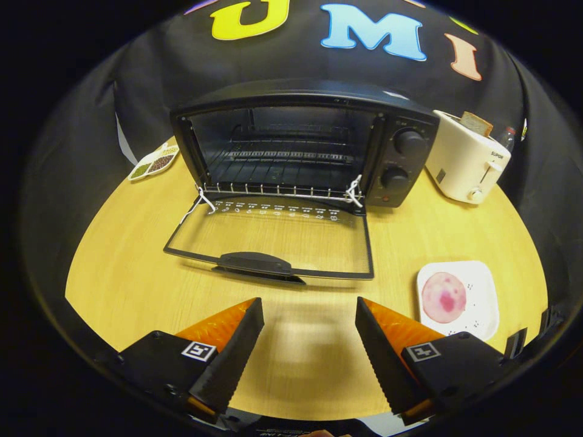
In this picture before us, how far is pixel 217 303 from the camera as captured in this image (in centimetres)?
21.9

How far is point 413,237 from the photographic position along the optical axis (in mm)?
270

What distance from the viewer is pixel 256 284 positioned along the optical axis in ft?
0.781

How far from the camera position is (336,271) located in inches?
9.54

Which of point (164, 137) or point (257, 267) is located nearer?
point (257, 267)

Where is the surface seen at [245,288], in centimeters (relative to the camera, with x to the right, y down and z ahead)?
(-6.0, 10.1, 23.5)

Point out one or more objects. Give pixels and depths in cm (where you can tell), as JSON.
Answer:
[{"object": "wire rack", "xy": [279, 159]}, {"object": "black toaster oven", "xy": [309, 146]}, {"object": "handle", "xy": [254, 263], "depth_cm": 22.3}, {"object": "wooden table", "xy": [121, 286]}, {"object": "white pop-up toaster", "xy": [467, 160], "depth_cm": 23.6}, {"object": "white square plate", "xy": [479, 296]}]

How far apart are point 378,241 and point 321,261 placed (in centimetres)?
9.3

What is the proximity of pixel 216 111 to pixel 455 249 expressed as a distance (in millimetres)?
413

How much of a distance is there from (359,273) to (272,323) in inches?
4.81

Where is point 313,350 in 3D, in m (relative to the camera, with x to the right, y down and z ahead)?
(0.019, 0.165, 0.171)

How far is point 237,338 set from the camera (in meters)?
0.088

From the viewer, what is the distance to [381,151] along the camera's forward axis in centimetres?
21.4

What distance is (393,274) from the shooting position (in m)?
0.230

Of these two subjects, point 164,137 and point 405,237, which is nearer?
point 405,237

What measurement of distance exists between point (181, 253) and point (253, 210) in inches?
5.66

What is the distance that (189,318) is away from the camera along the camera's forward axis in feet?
0.662

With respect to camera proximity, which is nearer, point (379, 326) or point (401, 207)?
point (379, 326)
